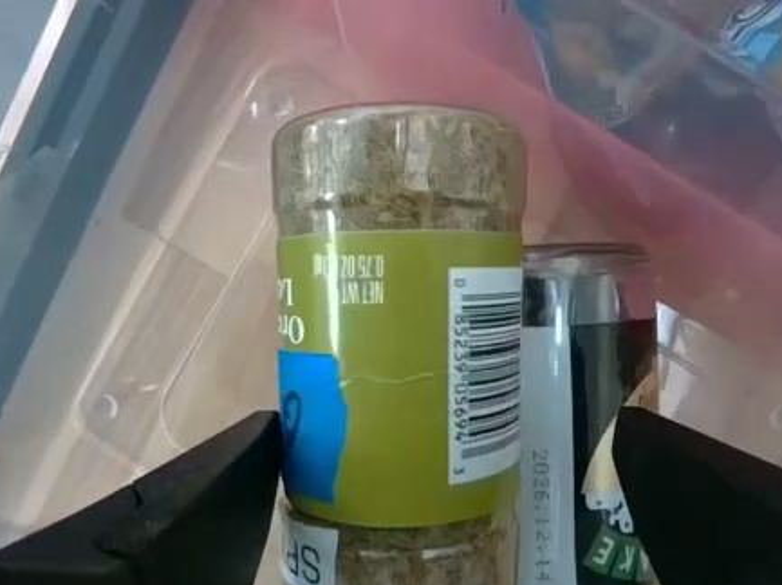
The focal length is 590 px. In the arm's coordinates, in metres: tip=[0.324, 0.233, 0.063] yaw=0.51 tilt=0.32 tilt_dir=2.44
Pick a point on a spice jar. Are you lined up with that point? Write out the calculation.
Spice jar: at (396, 325)
Going straight down, the gripper lands at: (449, 432)
Offset right in the image ≈ -0.008 m
Offset up in the image ≈ 0.021 m
Image right, in the arm's axes = (cos(yaw), sin(yaw)) = (cos(0.51), sin(0.51)) = (0.873, 0.488)
Image up, in the arm's axes = (-sin(yaw), cos(yaw)) = (-0.488, 0.873)
Move = offset right × image right + offset up × image up = -0.008 × (0.873, 0.488) + 0.021 × (-0.488, 0.873) = (-0.017, 0.014) m
New position = tip + move = (0.324, 0.233) + (-0.017, 0.014) = (0.307, 0.247) m
Length of the move = √((-0.017)² + 0.014²) = 0.022 m
Lined up (within 0.02 m)? 0.022 ≥ 0.02, so no
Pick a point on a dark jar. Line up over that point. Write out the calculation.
Dark jar: at (607, 434)
Going straight down, the gripper lands at: (449, 432)
Offset right in the image ≈ 0.030 m
Offset up in the image ≈ 0.000 m
Image right, in the arm's axes = (cos(yaw), sin(yaw)) = (cos(0.51), sin(0.51)) = (0.873, 0.488)
Image up, in the arm's axes = (-sin(yaw), cos(yaw)) = (-0.488, 0.873)
Move = offset right × image right + offset up × image up = 0.030 × (0.873, 0.488) + 0.000 × (-0.488, 0.873) = (0.026, 0.015) m
New position = tip + move = (0.324, 0.233) + (0.026, 0.015) = (0.350, 0.248) m
Length of the move = √(0.026² + 0.015²) = 0.030 m
Lined up to begin with (within 0.02 m)? 0.030 ≥ 0.02, so no
